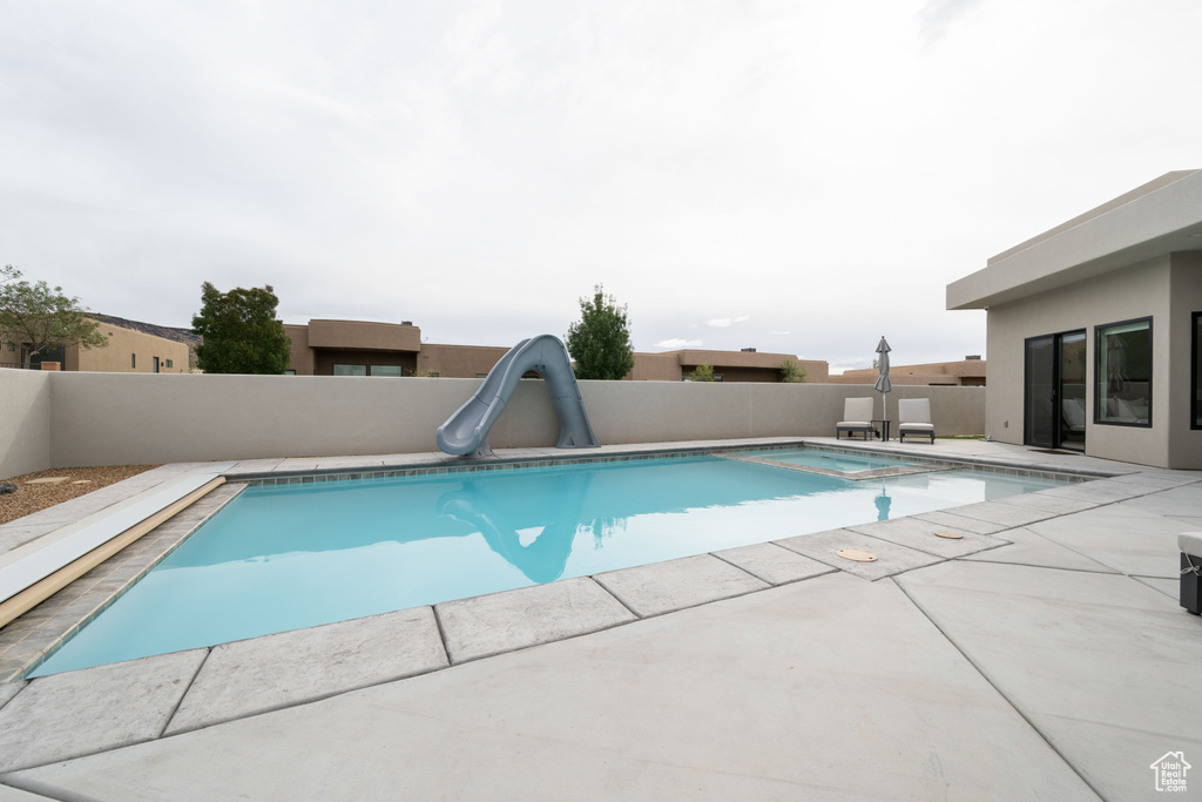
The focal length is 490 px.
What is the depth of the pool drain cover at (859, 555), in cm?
319.8
